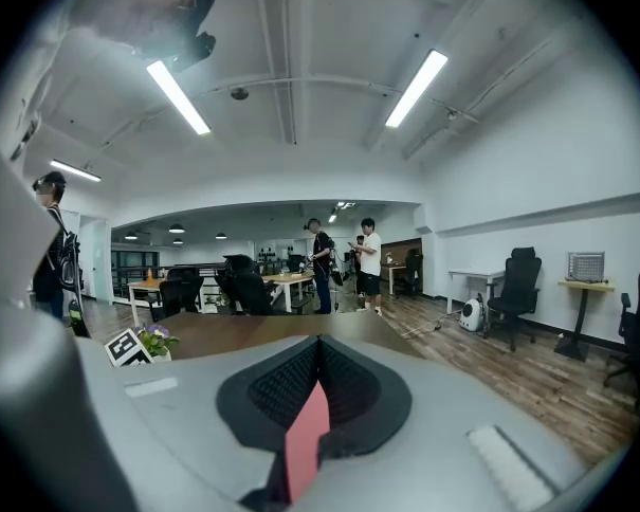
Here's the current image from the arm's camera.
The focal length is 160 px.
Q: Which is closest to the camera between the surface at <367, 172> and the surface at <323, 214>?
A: The surface at <367, 172>.
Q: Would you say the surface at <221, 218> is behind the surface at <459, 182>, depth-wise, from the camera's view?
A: Yes.
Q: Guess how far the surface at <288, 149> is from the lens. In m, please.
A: 2.63 m.
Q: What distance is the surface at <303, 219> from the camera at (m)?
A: 4.53 m.
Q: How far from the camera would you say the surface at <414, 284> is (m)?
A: 3.12 m.
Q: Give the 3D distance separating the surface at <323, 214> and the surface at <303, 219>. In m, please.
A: 0.66 m.
